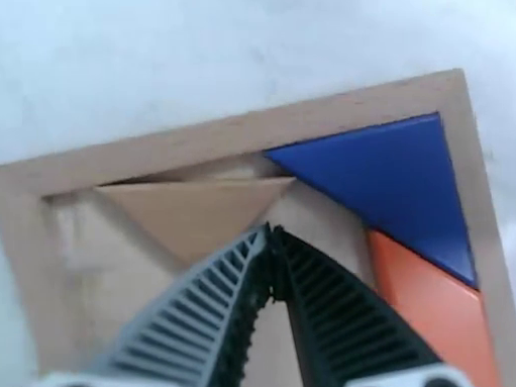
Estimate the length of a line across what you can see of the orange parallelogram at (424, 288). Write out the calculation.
True size ≈ 4.9 cm
Opposite edges: (368, 232), (494, 359)
Apparent size = √((494 − 368)² + (359 − 232)²) = 179 px
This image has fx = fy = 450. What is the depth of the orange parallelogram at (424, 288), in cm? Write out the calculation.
Depth = focal length × true size ÷ apparent size = 450 × 4.9 ÷ 179 = 12.3 cm
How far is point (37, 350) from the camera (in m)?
0.112
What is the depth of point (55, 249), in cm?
11.1
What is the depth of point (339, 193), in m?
0.117
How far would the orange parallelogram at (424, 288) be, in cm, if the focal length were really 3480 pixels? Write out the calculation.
Depth = focal length × true size ÷ apparent size = 3480 × 4.9 ÷ 179 = 95.3 cm
